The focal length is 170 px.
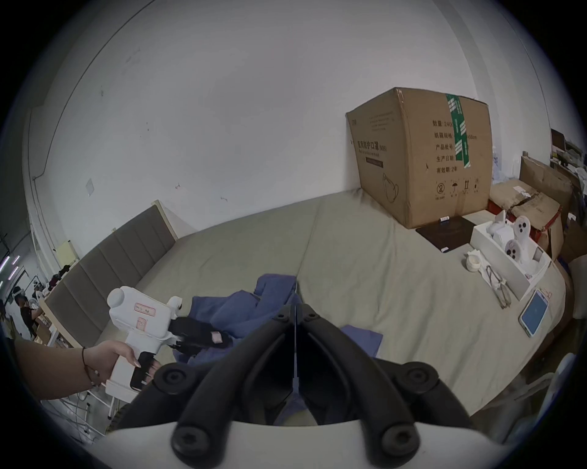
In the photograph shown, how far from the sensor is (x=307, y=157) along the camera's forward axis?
3.320 ft

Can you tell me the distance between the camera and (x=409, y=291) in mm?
346

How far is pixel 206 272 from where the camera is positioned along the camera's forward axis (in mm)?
673

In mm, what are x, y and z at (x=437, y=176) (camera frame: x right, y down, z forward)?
(502, -203, 448)

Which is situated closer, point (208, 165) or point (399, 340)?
point (399, 340)

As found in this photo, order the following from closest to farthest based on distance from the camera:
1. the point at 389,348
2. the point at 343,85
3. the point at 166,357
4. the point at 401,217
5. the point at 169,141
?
the point at 389,348, the point at 166,357, the point at 401,217, the point at 343,85, the point at 169,141

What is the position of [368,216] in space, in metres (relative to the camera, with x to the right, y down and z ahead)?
(0.327, -0.078, 0.708)

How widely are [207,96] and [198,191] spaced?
674 mm

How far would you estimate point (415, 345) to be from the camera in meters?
0.233

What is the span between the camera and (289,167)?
1.046 m

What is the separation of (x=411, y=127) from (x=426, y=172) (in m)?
0.159

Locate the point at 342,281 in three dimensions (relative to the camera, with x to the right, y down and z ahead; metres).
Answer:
(0.133, 0.126, 0.449)

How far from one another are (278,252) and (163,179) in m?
1.134

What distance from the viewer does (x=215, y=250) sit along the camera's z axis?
84.1 centimetres

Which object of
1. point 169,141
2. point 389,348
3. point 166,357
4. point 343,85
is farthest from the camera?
point 169,141

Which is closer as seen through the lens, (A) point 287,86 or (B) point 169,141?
(A) point 287,86

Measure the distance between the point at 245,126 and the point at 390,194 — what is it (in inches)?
35.60

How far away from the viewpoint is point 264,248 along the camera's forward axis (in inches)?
28.09

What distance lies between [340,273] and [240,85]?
116.6 cm

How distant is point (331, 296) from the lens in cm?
41.3

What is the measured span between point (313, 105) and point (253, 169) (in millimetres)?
549

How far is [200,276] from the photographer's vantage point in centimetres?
65.8
